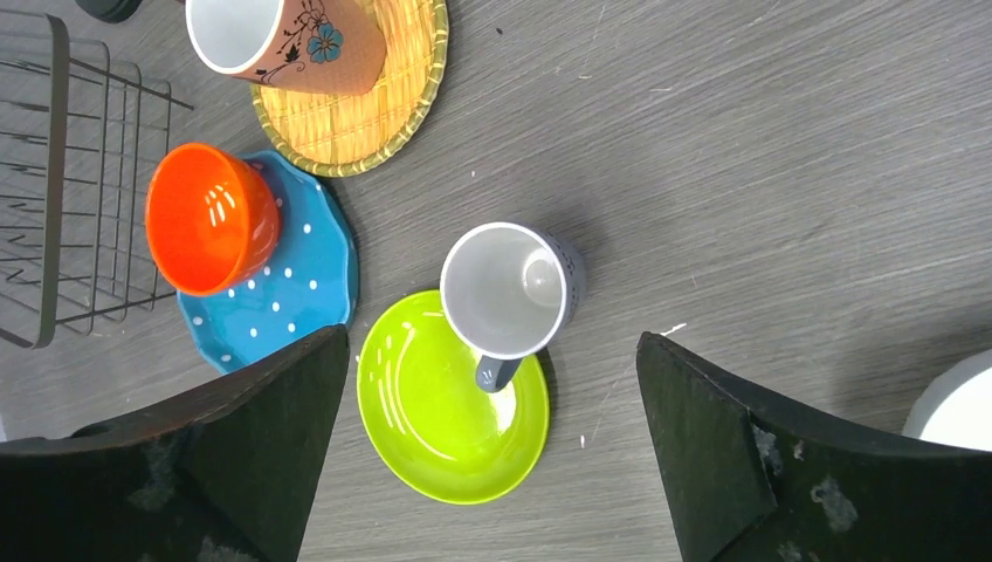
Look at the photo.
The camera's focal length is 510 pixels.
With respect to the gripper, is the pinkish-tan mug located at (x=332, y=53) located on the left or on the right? Left
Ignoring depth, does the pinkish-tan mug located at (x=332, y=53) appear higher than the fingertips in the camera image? Yes
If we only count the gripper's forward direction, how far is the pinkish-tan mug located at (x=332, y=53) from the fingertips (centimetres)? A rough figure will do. 22 centimetres
